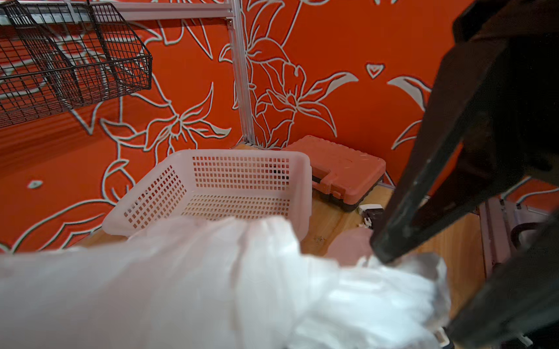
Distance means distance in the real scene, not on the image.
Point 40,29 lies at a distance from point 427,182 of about 58.1 centimetres.
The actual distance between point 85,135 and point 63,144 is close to 4.0 centimetres.
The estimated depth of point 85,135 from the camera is 46.5 centimetres.
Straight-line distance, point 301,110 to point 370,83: 22.3 centimetres.
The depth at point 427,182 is 8.1 centimetres.
